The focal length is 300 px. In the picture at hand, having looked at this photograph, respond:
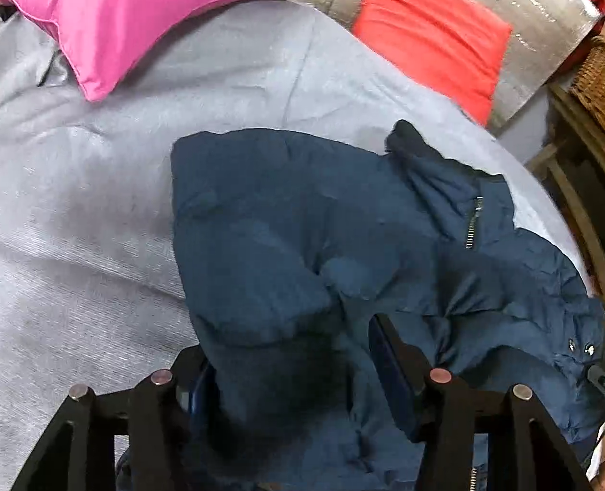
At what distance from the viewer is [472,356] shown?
0.446 feet

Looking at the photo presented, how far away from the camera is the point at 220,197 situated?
0.525 ft

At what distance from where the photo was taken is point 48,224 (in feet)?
0.46

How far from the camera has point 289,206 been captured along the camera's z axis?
0.587ft

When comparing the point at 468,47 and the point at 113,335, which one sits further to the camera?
the point at 468,47

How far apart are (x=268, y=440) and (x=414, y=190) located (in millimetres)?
211

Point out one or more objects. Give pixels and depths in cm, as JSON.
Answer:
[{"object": "red cushion", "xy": [434, 35], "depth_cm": 47.2}, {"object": "short zip", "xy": [472, 227], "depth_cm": 22.2}, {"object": "grey bedspread", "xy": [59, 212], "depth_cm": 14.7}]

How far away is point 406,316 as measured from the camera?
14.9 centimetres

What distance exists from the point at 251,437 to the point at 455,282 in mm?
146

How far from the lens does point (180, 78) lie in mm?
263

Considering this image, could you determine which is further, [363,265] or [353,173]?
[353,173]

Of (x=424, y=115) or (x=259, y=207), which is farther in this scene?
(x=424, y=115)

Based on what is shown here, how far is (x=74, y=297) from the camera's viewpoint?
129 mm

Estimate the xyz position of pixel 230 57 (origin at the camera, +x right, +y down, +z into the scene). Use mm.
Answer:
(-82, -214, 278)

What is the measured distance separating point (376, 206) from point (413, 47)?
0.49 meters

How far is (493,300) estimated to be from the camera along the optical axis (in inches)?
6.33

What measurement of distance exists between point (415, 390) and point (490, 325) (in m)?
0.11

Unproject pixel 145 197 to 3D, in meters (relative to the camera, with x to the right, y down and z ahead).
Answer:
(-0.106, -0.032, 0.178)
